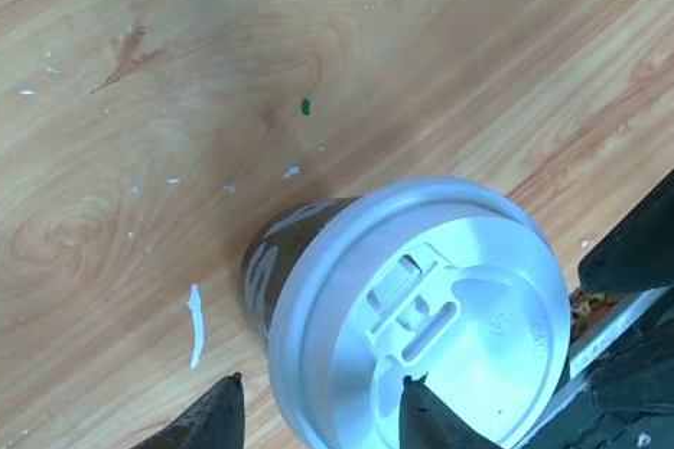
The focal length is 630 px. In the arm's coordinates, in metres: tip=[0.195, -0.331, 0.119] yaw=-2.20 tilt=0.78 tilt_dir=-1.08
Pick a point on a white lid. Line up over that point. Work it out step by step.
White lid: at (425, 290)
Where the gripper would land: (315, 387)
Error right in the picture: about 0.028 m
Error up in the picture: about 0.023 m
Picture right, in the arm's axes = (cos(yaw), sin(yaw)) = (cos(-2.20), sin(-2.20)) = (-0.589, -0.808)
Picture up, in the arm's axes = (-sin(yaw), cos(yaw)) = (0.808, -0.589)
Move = error right * picture right + error up * picture up = 0.028 * (-0.589, -0.808) + 0.023 * (0.808, -0.589) = (0.002, -0.036) m
New position = tip + move = (0.195, -0.331) + (0.002, -0.036) = (0.197, -0.367) m
Distance to move = sqrt(0.002^2 + (-0.036)^2) = 0.036 m
Already lined up (within 0.02 m)? 0.036 >= 0.02, so no
